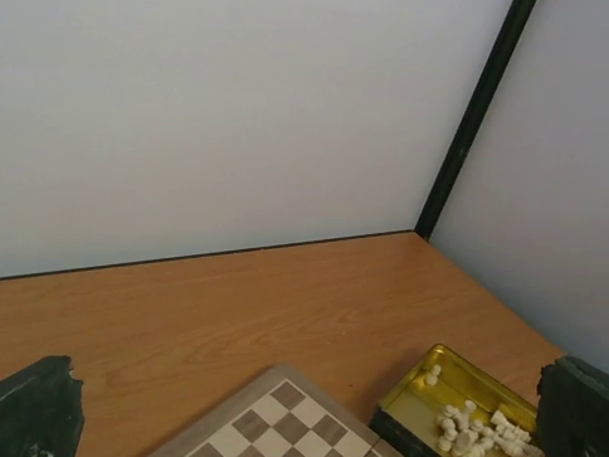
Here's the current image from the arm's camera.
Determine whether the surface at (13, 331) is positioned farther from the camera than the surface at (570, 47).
no
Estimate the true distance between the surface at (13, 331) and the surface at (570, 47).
93.4 cm
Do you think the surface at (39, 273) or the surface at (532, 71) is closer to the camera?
the surface at (39, 273)
